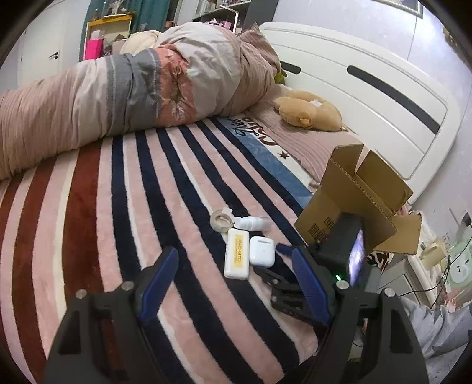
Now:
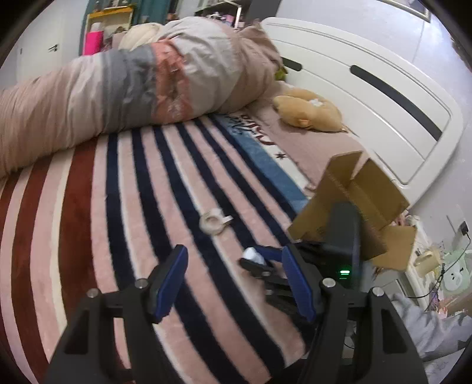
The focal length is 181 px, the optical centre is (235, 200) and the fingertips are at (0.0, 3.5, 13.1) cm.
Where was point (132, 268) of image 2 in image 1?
[140, 263]
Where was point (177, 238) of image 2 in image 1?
[186, 233]
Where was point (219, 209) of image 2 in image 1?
[229, 208]
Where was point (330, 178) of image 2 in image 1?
[335, 165]
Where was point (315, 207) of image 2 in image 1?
[320, 197]
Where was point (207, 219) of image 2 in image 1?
[217, 217]
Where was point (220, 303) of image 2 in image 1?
[230, 297]
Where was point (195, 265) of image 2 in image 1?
[203, 259]
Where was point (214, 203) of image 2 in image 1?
[220, 200]
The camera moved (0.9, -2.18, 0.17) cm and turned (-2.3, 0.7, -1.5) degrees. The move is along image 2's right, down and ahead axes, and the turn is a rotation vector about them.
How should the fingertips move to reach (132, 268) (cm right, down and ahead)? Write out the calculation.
Same point in image 1: (140, 263)
Lens distortion: too large to triangulate
Depth: about 22.3 cm
Right of the camera: about -15.2 cm
Down from the camera: about 10.1 cm
Offset = (right, down, depth) - fingertips = (-15.2, 10.1, 22.3) - (0.0, 3.5, 13.1) = (-15.2, 6.6, 9.2) cm
Is that point where the fingertips would close? no
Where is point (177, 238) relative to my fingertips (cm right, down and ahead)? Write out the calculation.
Same point in image 1: (186, 233)
Lens distortion: too large to triangulate
Depth: about 27.8 cm
Right of the camera: about -9.4 cm
Down from the camera: about 6.3 cm
Offset = (right, down, depth) - fingertips = (-9.4, 6.3, 27.8) - (0.0, 3.5, 13.1) = (-9.4, 2.8, 14.7) cm
Is that point where the fingertips would close? no
